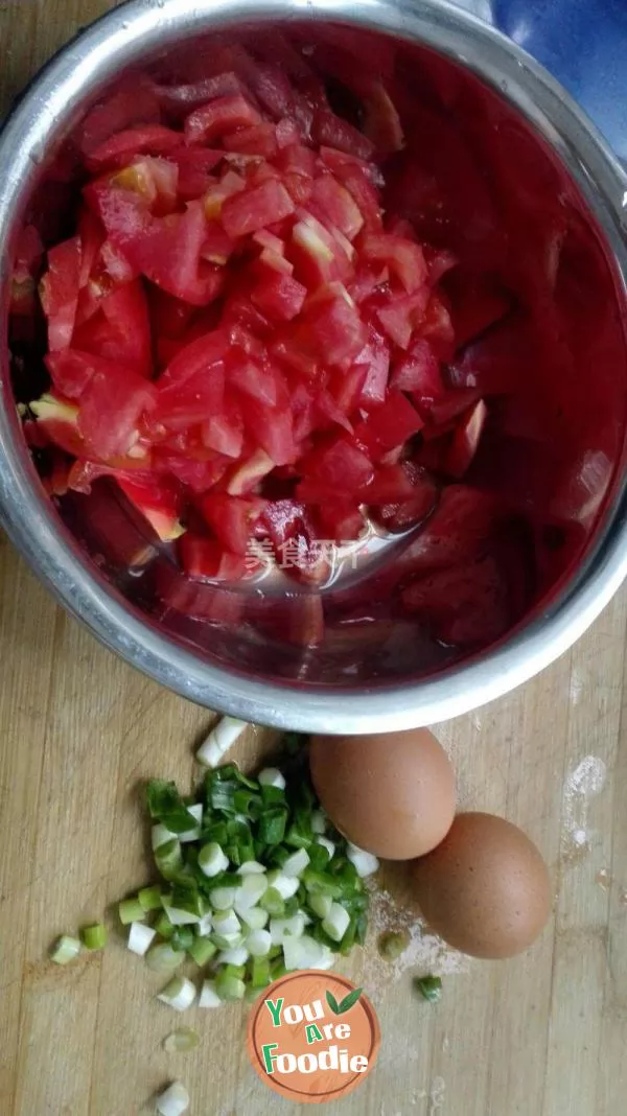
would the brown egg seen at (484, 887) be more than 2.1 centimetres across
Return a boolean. true
